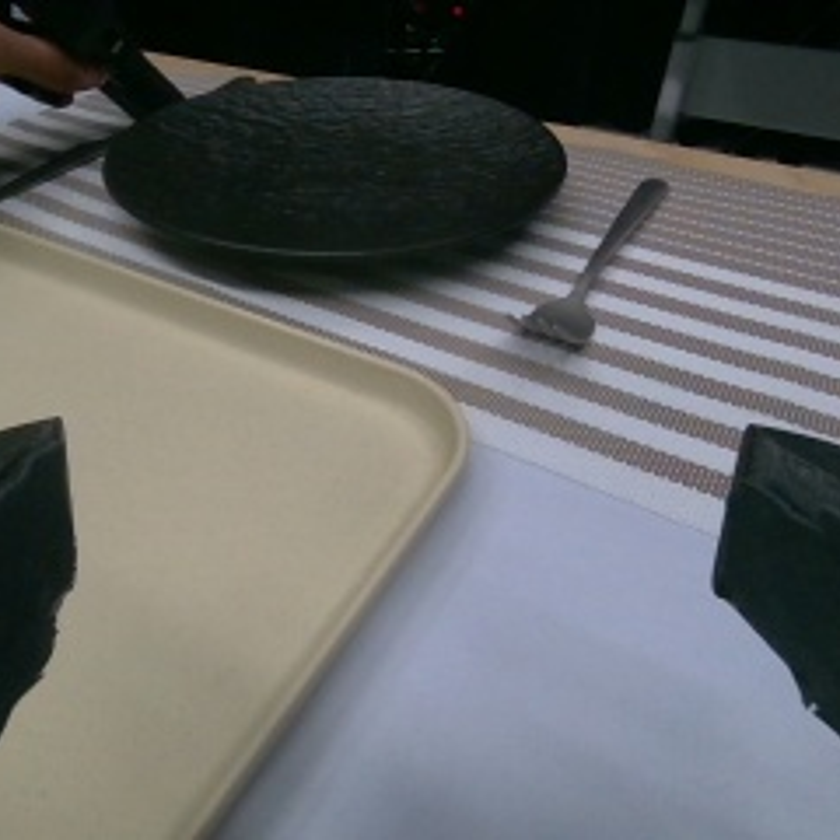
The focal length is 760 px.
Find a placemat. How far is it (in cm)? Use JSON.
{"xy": [736, 288], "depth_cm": 29.6}
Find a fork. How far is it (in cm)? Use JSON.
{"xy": [561, 323], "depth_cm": 26.6}
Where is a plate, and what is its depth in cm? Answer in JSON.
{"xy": [306, 166], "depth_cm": 37.0}
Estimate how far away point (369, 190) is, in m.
0.35
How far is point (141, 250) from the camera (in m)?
0.33
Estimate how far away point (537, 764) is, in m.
0.15
